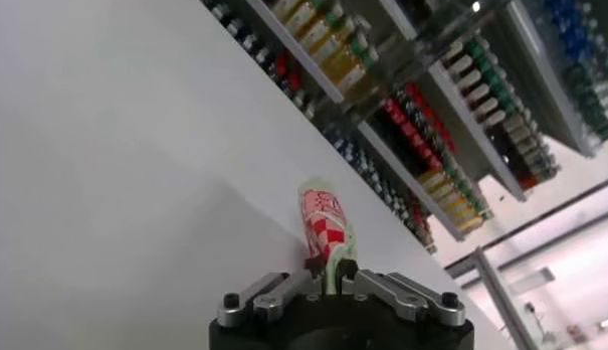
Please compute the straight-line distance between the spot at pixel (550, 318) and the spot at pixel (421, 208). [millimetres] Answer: Around 2091 mm
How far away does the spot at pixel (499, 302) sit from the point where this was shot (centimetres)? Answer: Around 128.5 cm
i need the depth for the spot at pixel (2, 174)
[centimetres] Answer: Around 14.4 cm
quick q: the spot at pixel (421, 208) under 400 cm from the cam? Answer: Yep
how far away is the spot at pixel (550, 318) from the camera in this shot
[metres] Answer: Around 2.766 m
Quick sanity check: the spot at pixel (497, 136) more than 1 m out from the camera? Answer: Yep
